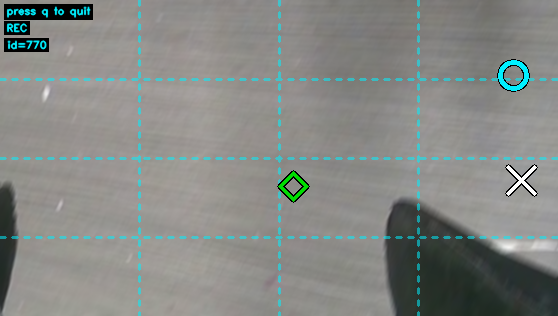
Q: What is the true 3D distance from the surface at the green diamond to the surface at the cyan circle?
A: 10.2 centimeters.
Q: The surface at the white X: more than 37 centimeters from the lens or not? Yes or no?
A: No.
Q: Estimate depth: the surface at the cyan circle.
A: 25.9 centimeters.
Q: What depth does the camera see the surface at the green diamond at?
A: 30.4 centimeters.
